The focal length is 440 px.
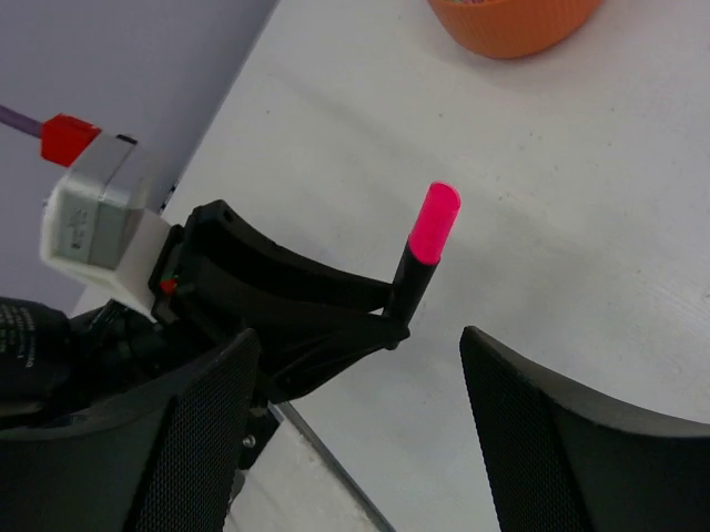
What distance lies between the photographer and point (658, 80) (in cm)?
32.4

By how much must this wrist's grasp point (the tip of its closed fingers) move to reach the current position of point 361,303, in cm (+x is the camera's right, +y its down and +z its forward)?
(0.0, 0.0, 10.9)

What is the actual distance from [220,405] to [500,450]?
72 mm

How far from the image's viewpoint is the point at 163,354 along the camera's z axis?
21.9 centimetres

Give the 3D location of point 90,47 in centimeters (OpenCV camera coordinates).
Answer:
(-30.1, -24.9, 47.4)

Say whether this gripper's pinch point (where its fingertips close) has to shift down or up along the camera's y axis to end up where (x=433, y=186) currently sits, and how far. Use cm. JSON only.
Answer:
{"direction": "up", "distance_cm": 5.8}

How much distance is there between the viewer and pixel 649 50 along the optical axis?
1.079 ft

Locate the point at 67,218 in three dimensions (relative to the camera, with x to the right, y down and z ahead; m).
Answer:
(-0.113, -0.021, 0.164)

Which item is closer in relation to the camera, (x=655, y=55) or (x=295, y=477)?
(x=655, y=55)

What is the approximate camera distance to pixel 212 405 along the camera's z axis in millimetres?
104

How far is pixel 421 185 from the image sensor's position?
1.350 ft

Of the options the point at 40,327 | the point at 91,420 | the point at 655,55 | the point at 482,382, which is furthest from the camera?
the point at 655,55

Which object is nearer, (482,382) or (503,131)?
(482,382)

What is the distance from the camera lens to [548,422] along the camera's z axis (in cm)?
8.1

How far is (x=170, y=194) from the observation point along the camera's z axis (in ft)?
2.058

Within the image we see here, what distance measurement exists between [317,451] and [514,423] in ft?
1.209

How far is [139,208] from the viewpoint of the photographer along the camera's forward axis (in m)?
0.173

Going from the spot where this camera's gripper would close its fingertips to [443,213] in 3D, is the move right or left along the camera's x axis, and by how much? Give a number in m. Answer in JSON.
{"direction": "right", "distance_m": 0.038}

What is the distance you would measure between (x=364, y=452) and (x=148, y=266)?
289 mm

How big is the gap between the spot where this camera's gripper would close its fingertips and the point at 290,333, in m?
0.078

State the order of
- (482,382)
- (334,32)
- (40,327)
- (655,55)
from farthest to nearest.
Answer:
(334,32) > (655,55) > (40,327) > (482,382)

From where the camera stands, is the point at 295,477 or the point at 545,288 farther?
the point at 295,477

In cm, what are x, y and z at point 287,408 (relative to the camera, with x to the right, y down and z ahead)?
(-8.0, 14.3, 46.1)

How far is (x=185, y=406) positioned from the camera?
89 mm

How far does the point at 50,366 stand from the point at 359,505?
0.979ft

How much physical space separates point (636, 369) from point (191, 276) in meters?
0.305

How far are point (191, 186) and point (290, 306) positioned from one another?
1.398ft
